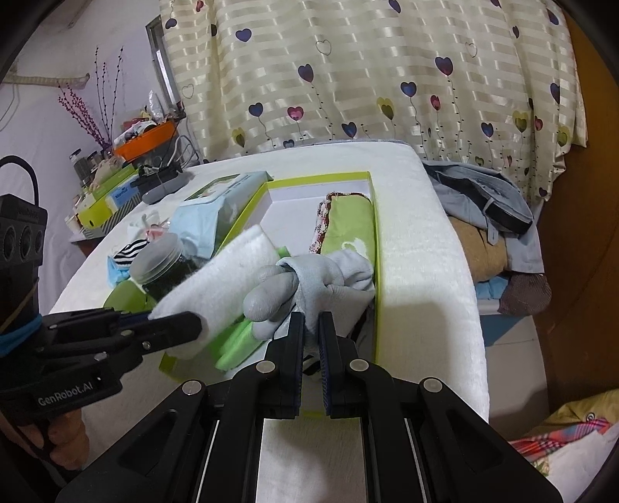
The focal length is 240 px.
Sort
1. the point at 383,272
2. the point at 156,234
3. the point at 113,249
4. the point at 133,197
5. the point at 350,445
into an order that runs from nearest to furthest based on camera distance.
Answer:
the point at 350,445 → the point at 383,272 → the point at 156,234 → the point at 113,249 → the point at 133,197

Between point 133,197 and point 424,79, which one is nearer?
point 424,79

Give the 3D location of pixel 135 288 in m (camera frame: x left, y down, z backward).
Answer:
(0.160, 0.027, -0.177)

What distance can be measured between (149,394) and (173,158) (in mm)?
970

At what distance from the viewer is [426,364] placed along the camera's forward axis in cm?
13.8

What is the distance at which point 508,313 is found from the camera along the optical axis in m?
0.46

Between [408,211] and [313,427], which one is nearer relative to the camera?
[313,427]

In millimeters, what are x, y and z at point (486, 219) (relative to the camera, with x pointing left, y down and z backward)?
(-414, -93, -433)

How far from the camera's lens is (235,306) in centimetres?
14.9

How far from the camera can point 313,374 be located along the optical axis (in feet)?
0.47

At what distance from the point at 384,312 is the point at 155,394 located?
214 mm

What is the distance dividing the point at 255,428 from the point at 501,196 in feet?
2.13

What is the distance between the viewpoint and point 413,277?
0.643 ft

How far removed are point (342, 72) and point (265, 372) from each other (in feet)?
2.36

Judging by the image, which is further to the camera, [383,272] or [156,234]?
[156,234]

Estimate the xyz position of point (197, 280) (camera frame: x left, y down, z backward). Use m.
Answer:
(0.070, 0.014, -0.139)

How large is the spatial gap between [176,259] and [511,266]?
2.136ft

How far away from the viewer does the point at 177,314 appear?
12.6cm

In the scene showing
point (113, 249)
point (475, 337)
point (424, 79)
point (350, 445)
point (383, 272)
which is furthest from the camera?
point (424, 79)

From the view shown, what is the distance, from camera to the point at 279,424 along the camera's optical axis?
0.427 feet

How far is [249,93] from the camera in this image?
590 mm

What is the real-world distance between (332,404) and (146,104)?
1.18 m

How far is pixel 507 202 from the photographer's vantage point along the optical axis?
0.40 meters
